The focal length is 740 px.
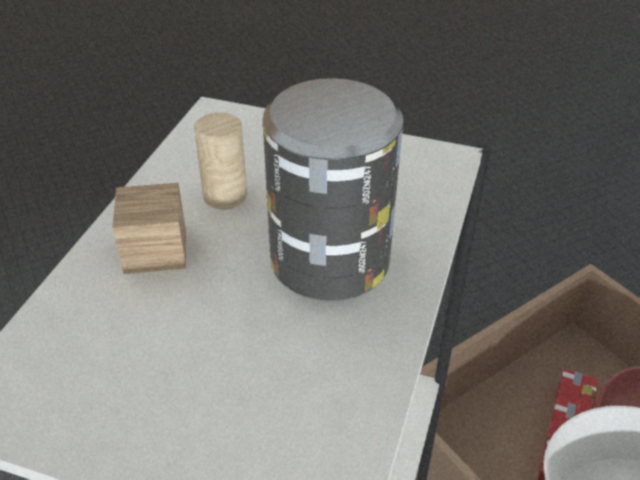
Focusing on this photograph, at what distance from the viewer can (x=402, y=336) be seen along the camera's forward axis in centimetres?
41.6

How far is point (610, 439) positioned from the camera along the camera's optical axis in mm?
878

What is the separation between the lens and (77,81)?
1.736 meters

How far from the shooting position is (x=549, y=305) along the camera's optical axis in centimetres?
108.1

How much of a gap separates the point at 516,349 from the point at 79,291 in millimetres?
802

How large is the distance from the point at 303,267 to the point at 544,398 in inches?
30.17

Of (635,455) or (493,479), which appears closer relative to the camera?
(635,455)

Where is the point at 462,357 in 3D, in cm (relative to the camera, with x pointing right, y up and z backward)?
(19.3, -15.9, -100.0)

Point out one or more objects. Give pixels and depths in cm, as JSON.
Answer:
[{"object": "block", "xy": [150, 228], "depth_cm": 43.1}]

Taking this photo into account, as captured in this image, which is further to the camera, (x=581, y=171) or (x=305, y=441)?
(x=581, y=171)

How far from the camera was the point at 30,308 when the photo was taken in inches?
16.95

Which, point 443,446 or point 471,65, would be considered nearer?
point 443,446

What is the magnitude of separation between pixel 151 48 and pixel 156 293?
1.543 metres

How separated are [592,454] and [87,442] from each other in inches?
27.85

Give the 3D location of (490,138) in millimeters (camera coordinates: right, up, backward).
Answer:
(362, 216, -1569)

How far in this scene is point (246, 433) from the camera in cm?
36.9

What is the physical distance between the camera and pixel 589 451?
0.888m

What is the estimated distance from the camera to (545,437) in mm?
1023
